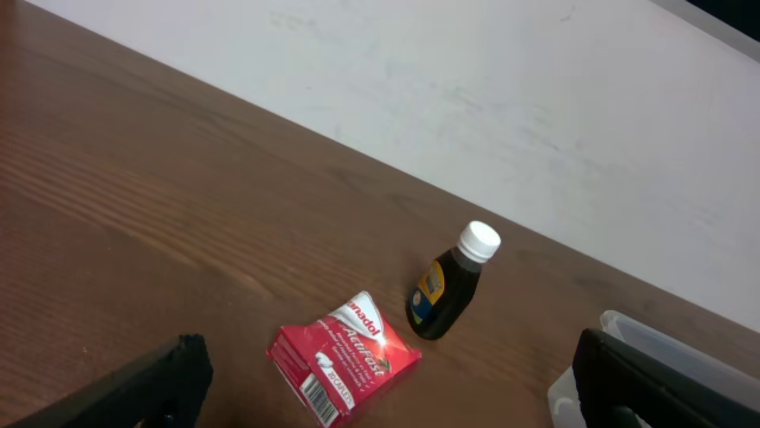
What's the distance to the bottle from the camera position? Measure in meters.
0.324 m

For alignment with the bottle, is a left correction of the hand required?
no

